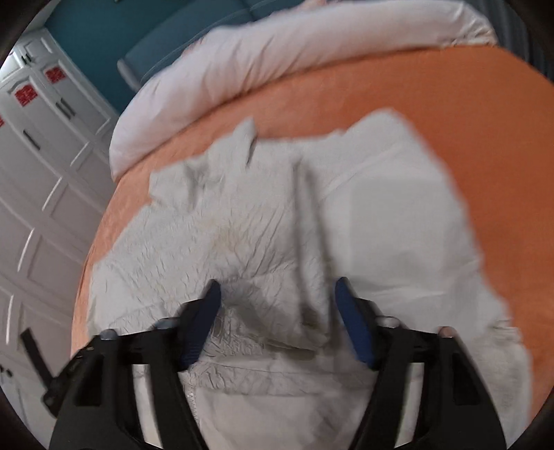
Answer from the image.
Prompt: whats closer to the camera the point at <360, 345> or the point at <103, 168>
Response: the point at <360, 345>

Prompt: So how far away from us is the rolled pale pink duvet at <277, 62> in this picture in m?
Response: 0.430m

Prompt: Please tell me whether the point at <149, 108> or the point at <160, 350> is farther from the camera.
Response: the point at <149, 108>

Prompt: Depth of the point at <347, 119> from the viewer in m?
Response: 0.270m

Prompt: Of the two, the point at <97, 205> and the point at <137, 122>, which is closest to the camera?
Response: the point at <137, 122>

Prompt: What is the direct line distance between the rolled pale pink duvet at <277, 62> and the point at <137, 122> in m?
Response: 0.509m

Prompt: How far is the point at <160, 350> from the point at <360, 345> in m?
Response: 0.071m

